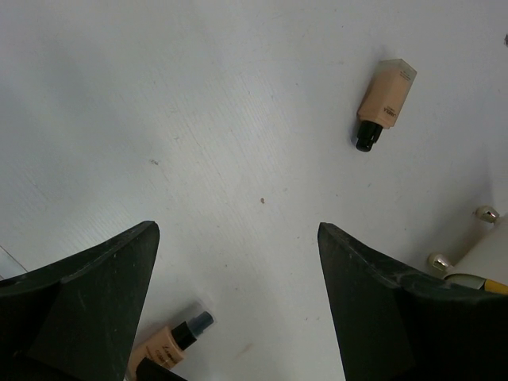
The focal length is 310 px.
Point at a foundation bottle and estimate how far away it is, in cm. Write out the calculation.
Pixel: (383, 101)
Edges: (362, 150), (401, 60)
Size in the image = √((401 − 362)² + (150 − 60)²) = 98 px
Actual size ≈ 10.2 cm
Distance from the camera = focal length × actual size / size in the image = 310 × 10.2 / 98 = 32.3 cm
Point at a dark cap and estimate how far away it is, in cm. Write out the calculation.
Pixel: (369, 131)
Edges: (361, 150), (373, 122)
Size in the image = √((373 − 361)² + (150 − 122)²) = 30 px
Actual size ≈ 3.2 cm
Distance from the camera = focal length × actual size / size in the image = 310 × 3.2 / 30 = 33.1 cm
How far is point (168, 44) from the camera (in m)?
0.252
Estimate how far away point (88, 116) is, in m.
0.242
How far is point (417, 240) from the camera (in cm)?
47.1
